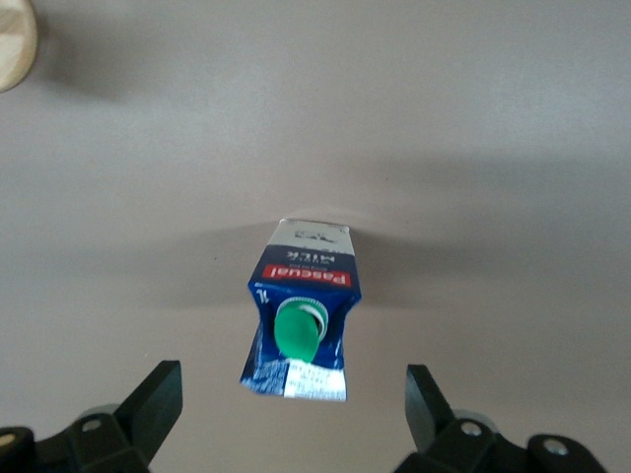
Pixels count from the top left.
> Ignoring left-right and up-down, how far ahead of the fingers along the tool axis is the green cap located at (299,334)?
About 2.2 in along the axis.
